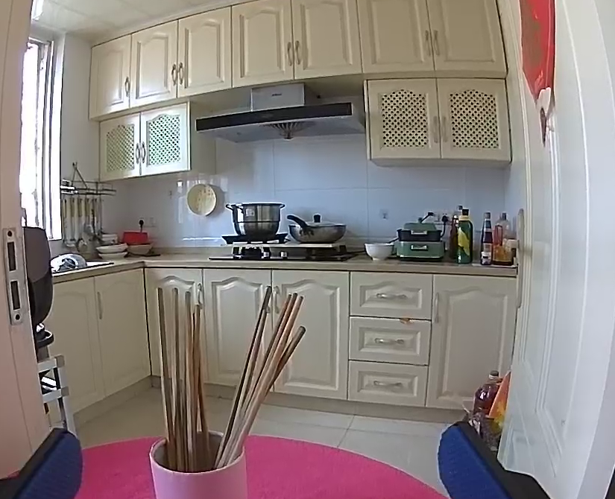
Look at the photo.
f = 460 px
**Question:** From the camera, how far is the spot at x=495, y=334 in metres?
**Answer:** 2.02

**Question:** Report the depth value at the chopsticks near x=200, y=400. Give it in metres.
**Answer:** 0.40

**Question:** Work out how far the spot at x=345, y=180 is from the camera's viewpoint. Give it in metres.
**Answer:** 2.67

